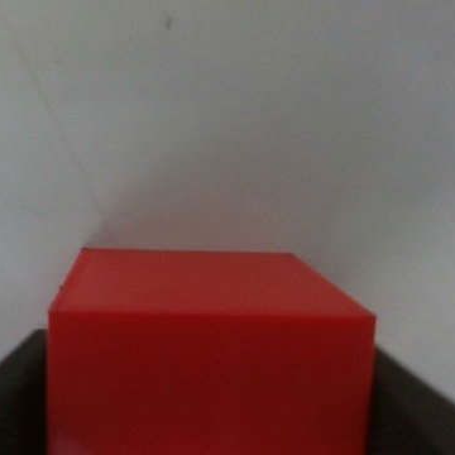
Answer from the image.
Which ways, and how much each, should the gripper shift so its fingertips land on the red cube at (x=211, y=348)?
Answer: I'd say 0.002 m to the right, 0.023 m up and 0.024 m back.
